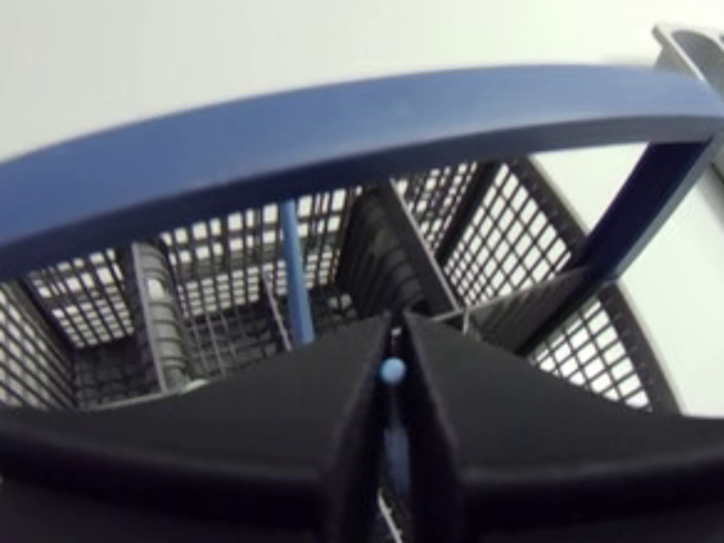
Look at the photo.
**Question:** Estimate how far from the lens the spot at pixel (363, 308) is. Use centimetres.
**Answer:** About 27.1 cm from the camera.

**Question:** Depth of the spot at pixel (430, 135) from the viewer? Use centimetres.
**Answer:** 8.2 cm, roughly.

**Question:** distance from camera to the spot at pixel (469, 224)? Use centimetres.
**Answer:** Roughly 26.7 cm from the viewpoint.

**Question:** How far back from the lens is the spot at pixel (30, 224)? Use centimetres.
**Answer:** Around 6.6 cm.

